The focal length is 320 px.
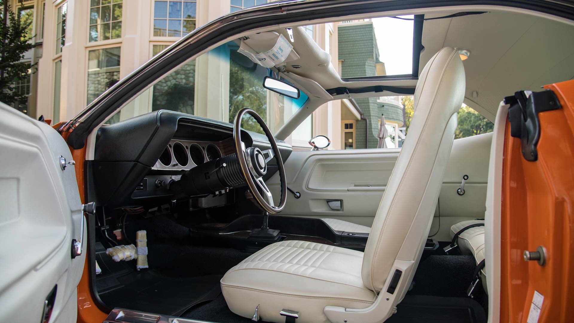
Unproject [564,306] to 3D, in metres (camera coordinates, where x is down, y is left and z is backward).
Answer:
(0.30, -0.57, -0.66)

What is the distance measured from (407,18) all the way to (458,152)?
101 cm

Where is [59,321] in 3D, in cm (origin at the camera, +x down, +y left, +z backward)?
(40, 57, -80)

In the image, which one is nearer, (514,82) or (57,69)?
(514,82)

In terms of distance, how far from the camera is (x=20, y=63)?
7078mm

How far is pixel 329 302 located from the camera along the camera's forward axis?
108 cm

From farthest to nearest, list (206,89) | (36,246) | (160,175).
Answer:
(206,89) → (160,175) → (36,246)

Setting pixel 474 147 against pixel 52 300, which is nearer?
pixel 52 300

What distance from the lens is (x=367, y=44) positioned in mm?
6406

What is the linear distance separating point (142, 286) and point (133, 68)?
4.53m

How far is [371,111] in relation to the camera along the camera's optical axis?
5461 millimetres

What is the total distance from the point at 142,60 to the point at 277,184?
13.4ft

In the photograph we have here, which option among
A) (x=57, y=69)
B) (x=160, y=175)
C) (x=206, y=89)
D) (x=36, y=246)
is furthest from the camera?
(x=57, y=69)

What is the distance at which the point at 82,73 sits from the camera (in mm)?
5723

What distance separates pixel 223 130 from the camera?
189 centimetres

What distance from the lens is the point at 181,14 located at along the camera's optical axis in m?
5.47

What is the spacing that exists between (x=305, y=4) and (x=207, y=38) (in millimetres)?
353

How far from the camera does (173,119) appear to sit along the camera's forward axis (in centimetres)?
146

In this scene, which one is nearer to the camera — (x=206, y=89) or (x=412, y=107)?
(x=412, y=107)

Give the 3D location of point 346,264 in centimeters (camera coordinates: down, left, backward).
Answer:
(42, -25, -132)

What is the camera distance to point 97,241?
1828 millimetres

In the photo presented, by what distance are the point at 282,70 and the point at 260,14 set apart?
102 centimetres

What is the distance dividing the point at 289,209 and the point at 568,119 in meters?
1.88
